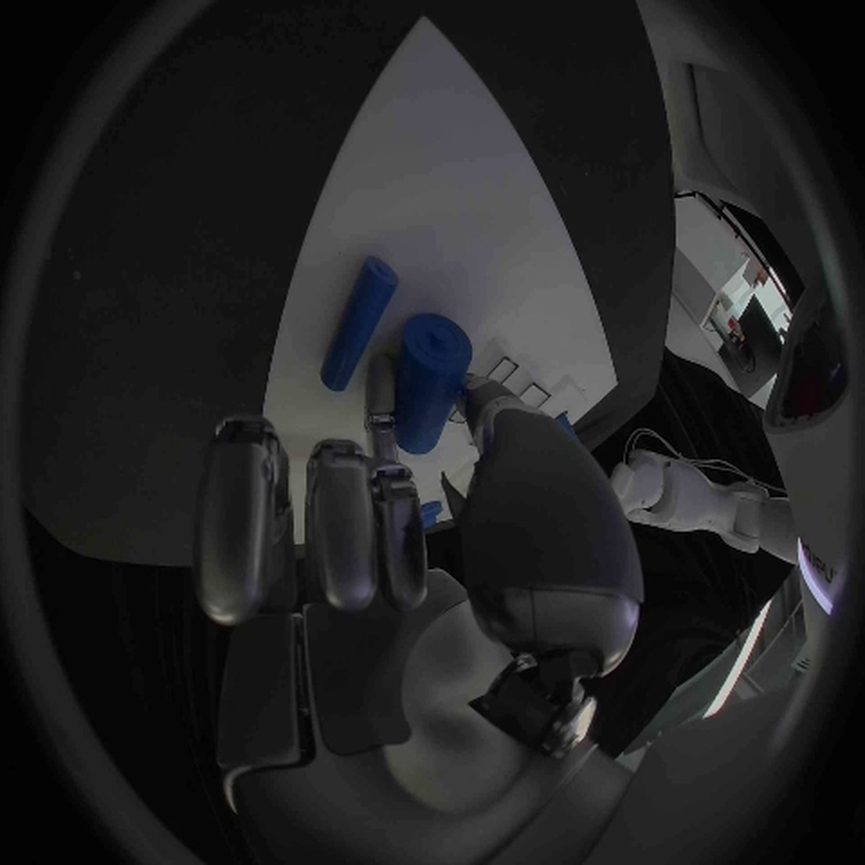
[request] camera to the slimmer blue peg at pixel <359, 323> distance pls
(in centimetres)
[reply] About 8.7 cm.
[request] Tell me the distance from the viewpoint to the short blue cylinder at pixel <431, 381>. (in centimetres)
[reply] About 10.2 cm.
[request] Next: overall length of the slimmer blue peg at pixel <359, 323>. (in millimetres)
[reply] About 51 mm.
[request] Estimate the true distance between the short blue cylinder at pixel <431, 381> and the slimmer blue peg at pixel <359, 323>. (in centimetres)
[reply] About 3.5 cm.
